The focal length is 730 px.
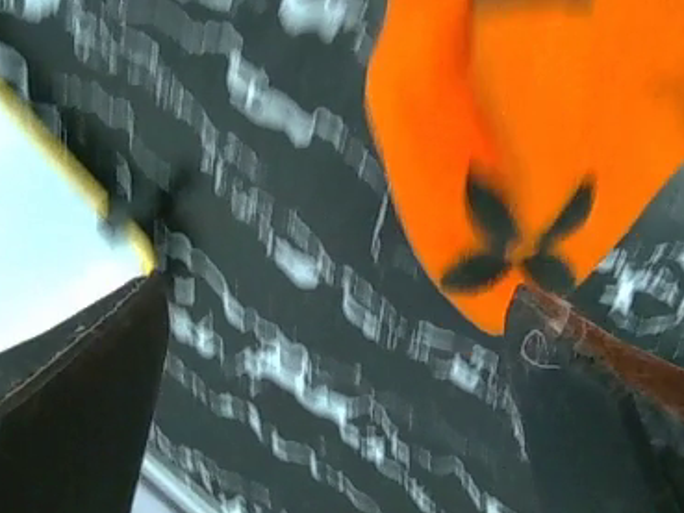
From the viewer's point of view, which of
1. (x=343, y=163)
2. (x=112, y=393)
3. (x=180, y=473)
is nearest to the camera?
(x=112, y=393)

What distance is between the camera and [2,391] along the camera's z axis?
0.289 feet

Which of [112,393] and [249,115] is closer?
[112,393]

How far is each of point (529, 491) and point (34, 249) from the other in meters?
0.277

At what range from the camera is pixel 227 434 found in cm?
40.9

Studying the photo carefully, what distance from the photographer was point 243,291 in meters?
0.381

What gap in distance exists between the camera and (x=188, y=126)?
0.360 metres

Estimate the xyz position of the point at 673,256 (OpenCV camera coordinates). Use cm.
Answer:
(15.3, 0.0, 33.5)

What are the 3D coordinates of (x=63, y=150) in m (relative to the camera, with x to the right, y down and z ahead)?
(-0.144, -0.055, 0.372)

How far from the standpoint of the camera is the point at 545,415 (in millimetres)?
121

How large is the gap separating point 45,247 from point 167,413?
0.400 feet

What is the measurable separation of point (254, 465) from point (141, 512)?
0.336 feet

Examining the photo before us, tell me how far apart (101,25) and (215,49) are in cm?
6.1

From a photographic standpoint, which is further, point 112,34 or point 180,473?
point 180,473

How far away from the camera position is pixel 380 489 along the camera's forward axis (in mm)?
401

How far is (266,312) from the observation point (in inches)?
15.04

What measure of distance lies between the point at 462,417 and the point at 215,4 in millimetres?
240

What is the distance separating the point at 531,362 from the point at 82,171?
12.03 inches

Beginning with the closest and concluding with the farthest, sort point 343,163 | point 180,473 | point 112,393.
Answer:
point 112,393, point 343,163, point 180,473

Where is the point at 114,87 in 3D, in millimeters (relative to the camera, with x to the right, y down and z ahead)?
(-115, -85, 361)

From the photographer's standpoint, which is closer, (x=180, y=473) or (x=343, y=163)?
(x=343, y=163)

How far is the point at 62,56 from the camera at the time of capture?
362 mm

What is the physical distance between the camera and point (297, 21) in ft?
1.097
